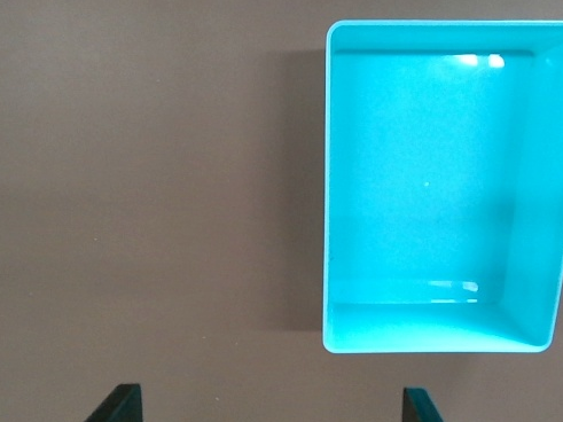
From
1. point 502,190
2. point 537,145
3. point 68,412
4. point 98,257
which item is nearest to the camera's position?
point 537,145

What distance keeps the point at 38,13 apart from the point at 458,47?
448mm

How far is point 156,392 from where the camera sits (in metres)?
0.598

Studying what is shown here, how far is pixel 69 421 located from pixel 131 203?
334mm

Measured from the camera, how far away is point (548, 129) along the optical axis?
0.452 meters

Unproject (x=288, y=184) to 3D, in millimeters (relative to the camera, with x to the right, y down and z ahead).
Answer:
(9, -31, 523)

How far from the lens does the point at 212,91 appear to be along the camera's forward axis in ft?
1.653

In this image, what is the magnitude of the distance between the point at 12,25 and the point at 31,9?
2.8cm

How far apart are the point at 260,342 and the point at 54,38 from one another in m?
0.425

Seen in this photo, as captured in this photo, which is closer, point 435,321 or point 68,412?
point 435,321

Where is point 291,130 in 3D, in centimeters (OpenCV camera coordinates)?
(1.2, -9.1, 50.8)

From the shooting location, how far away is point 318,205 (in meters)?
0.526

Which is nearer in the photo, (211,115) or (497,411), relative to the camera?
(211,115)

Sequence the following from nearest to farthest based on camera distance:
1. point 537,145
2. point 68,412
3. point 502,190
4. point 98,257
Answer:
1. point 537,145
2. point 502,190
3. point 98,257
4. point 68,412

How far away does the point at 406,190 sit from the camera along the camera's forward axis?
1.699ft

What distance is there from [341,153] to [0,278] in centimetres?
45.2

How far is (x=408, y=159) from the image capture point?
0.510 meters

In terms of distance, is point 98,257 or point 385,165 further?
point 98,257

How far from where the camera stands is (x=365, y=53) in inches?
19.12

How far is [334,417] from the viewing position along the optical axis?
0.593m

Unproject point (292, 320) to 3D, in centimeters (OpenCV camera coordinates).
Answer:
(1.5, 14.0, 56.2)

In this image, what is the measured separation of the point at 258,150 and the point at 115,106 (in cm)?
16.7

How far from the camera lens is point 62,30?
19.64 inches
